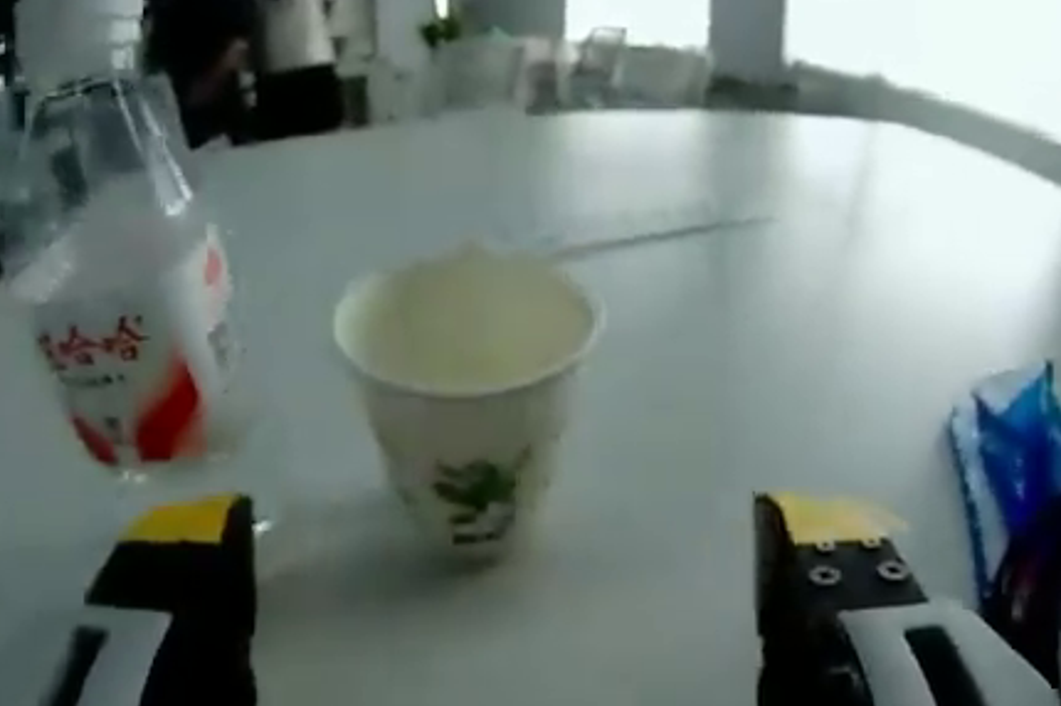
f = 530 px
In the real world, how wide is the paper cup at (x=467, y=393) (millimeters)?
Maybe 60 mm.

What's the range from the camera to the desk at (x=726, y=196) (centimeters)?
I'd estimate 50.3 cm.

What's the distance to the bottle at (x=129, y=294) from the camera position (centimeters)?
8.8 cm, roughly.

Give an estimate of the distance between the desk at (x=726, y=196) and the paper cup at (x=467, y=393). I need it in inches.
Around 18.7 in, point to point.

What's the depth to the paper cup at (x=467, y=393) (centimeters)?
The camera is 11.1 cm from the paper cup at (x=467, y=393).

